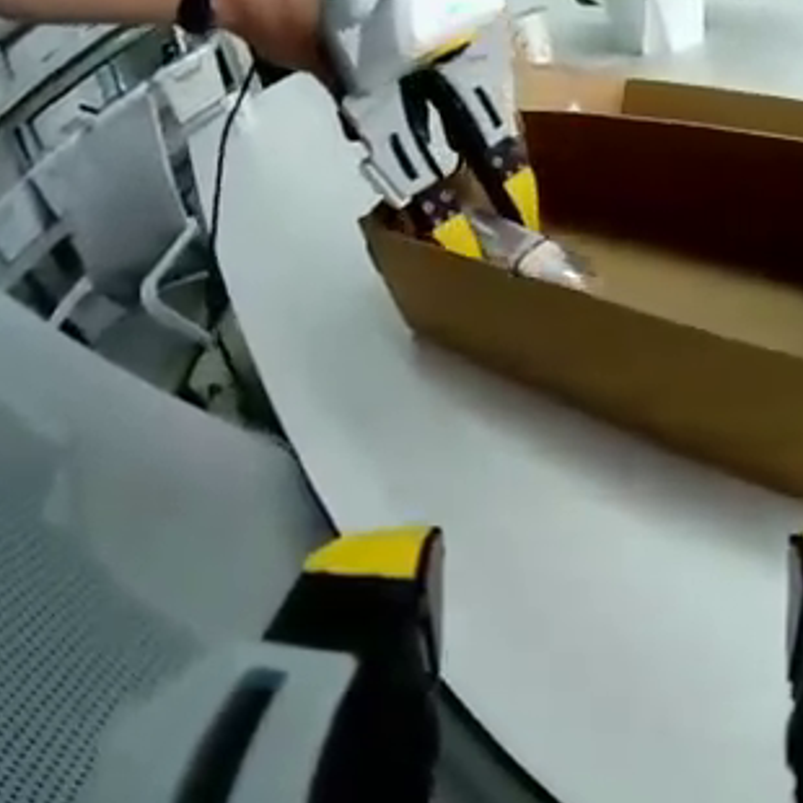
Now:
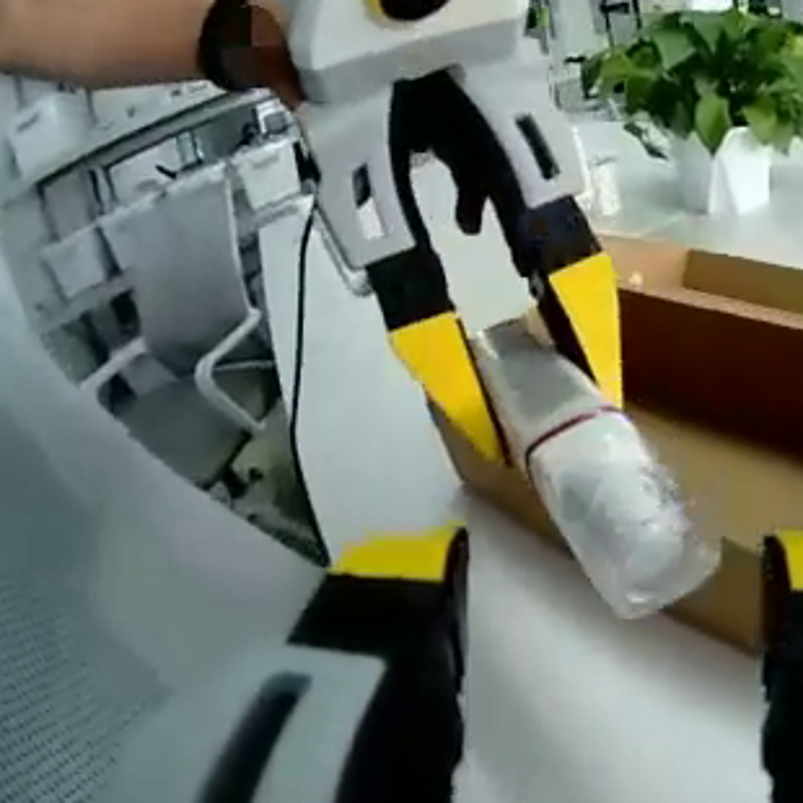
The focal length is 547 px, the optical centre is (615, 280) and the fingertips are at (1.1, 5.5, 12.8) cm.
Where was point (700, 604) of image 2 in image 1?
[671, 426]
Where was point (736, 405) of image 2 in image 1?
[690, 222]
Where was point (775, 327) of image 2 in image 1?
[722, 136]
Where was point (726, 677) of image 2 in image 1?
[700, 496]
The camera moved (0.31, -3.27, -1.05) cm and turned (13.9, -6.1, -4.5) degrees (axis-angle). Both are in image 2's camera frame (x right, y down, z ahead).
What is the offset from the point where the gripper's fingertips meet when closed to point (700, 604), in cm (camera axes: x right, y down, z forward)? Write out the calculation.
In image 1: (671, 426)
Lens distortion: too large to triangulate
Depth: about 22.2 cm
Right of the camera: about 4.0 cm
Down from the camera: about 15.2 cm
Offset = (right, down, depth) - fingertips = (4.0, 15.2, 22.2) - (1.1, 5.5, 12.8) = (2.9, 9.7, 9.4) cm
If I closed now, would that point be between the fingertips? no
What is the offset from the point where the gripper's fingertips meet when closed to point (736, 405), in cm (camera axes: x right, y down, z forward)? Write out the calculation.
In image 1: (690, 222)
Lens distortion: too large to triangulate
Depth: about 35.8 cm
Right of the camera: about 8.3 cm
Down from the camera: about 8.5 cm
Offset = (right, down, depth) - fingertips = (8.3, 8.5, 35.8) - (1.1, 5.5, 12.8) = (7.2, 3.0, 23.0) cm
If I closed now, would that point be between the fingertips? no
